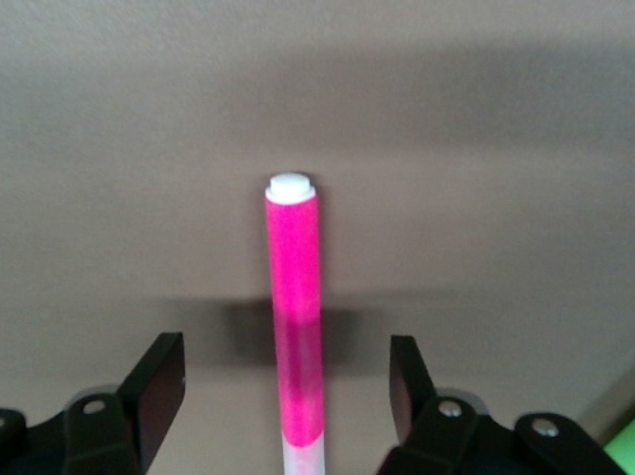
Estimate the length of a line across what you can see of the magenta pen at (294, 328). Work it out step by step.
Actual span ≈ 1.5 cm
Edge pixels: (275, 329), (321, 327)
Span in pixels = √((321 - 275)² + (329 - 327)²) = 46 px
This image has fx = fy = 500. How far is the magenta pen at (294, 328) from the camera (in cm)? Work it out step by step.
Distance = focal length · actual span / span in pixels = 500 · 1.5 / 46 = 16.3 cm
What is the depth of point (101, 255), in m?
0.167
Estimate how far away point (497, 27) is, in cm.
14.1
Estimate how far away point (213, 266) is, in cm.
16.7
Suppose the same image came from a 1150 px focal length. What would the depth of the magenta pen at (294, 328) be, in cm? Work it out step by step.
Distance = focal length · actual span / span in pixels = 1150 · 1.5 / 46 = 37.5 cm
